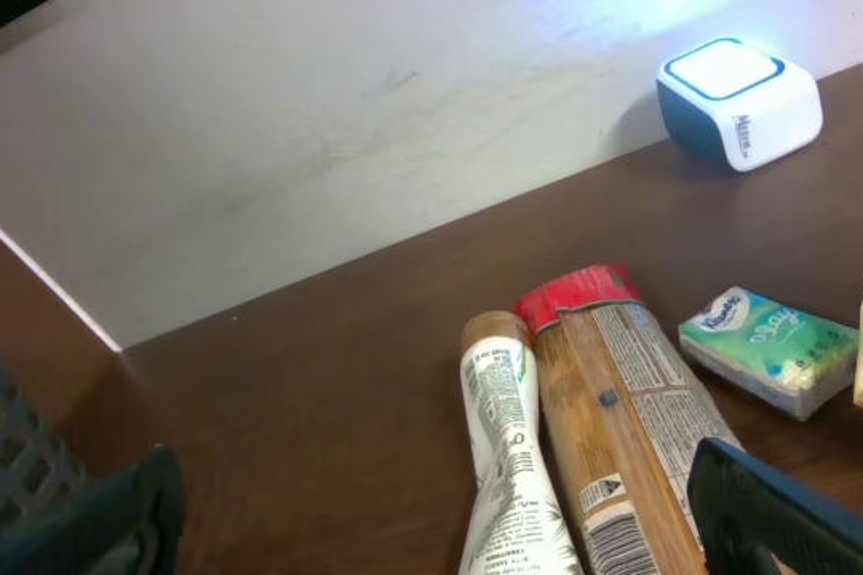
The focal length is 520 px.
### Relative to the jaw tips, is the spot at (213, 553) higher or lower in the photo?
lower

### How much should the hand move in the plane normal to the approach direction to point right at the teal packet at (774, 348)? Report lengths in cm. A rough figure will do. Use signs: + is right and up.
+17, -7

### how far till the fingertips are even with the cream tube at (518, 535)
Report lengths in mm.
78

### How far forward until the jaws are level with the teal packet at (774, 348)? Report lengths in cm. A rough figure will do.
15

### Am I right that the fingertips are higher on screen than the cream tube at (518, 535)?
yes

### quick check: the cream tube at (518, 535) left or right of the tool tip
right

